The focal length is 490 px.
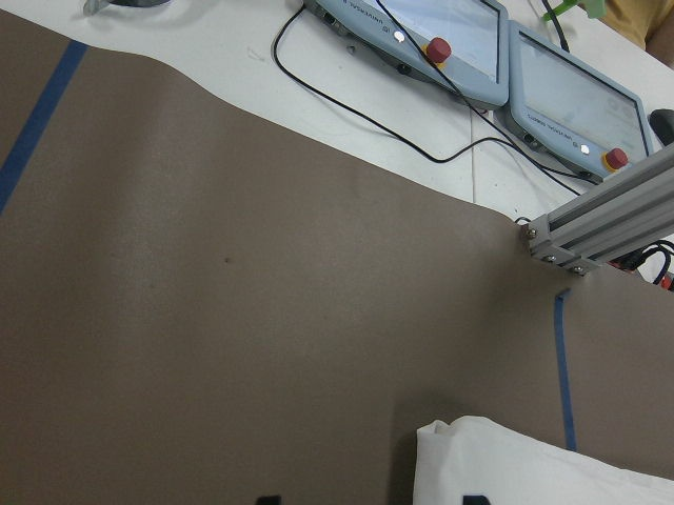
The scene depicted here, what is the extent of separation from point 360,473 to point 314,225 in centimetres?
15.7

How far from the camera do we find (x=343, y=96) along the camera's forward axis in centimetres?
54.9

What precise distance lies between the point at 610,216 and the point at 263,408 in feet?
0.923

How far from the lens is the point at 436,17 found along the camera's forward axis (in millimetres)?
650

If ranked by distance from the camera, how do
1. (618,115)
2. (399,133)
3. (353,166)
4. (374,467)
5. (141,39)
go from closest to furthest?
(374,467) → (353,166) → (141,39) → (399,133) → (618,115)

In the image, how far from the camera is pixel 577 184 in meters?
0.685

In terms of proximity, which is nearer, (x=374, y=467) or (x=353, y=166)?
(x=374, y=467)

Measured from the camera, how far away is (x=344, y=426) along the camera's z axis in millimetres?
286

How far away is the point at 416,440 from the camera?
30.3 centimetres

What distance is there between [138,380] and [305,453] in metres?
0.097

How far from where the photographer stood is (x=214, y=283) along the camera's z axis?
283 millimetres

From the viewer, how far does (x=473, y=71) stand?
0.631 metres

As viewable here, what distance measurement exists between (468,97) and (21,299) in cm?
54.7

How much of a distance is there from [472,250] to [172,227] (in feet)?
0.760

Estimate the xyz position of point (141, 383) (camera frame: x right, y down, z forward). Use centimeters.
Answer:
(-9.8, 6.4, 24.5)

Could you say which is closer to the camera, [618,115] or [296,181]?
[296,181]

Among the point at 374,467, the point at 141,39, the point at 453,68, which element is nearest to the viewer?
the point at 374,467

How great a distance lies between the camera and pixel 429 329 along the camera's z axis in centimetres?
34.2

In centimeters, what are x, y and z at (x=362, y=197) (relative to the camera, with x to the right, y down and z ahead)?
(1.9, -4.3, 36.2)

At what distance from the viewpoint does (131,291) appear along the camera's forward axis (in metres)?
0.260

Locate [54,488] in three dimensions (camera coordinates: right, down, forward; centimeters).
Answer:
(-12.3, 10.2, 21.2)

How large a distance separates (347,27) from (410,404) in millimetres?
444

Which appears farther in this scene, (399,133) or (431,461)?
(399,133)
